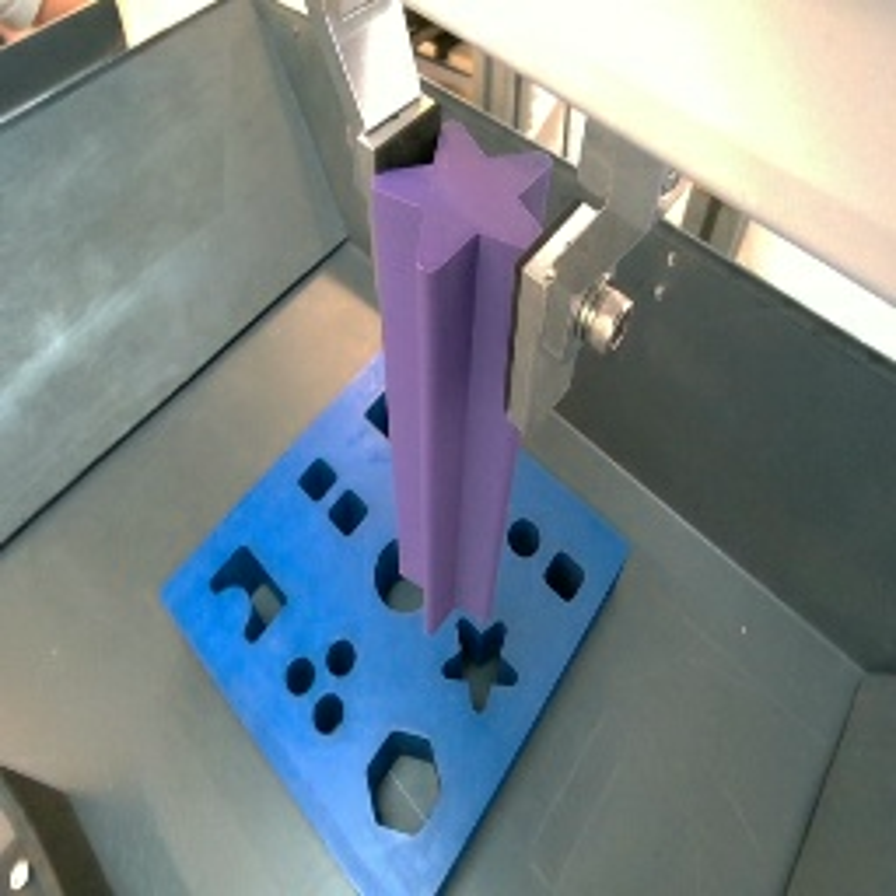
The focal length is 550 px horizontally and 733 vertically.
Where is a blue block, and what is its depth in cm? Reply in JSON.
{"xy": [285, 603], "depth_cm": 35.3}
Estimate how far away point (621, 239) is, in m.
0.108
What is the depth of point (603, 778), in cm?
34.7
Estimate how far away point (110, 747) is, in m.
0.365
